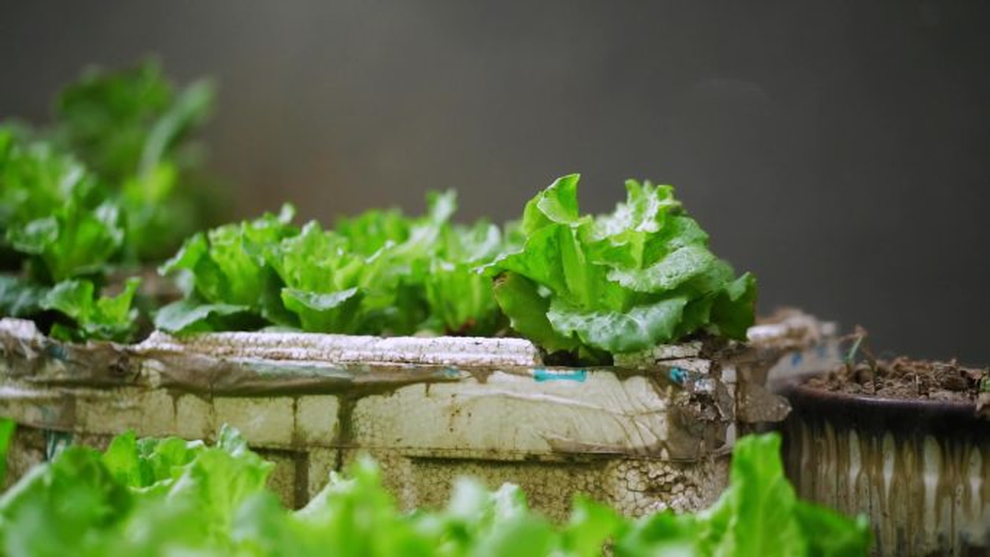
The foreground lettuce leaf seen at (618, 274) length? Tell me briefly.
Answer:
Taking its longest dimension, the foreground lettuce leaf seen at (618, 274) measures about 0.200 m.
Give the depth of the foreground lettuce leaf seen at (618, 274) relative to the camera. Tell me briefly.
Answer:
Looking through the camera, the foreground lettuce leaf seen at (618, 274) is about 1.132 m away.
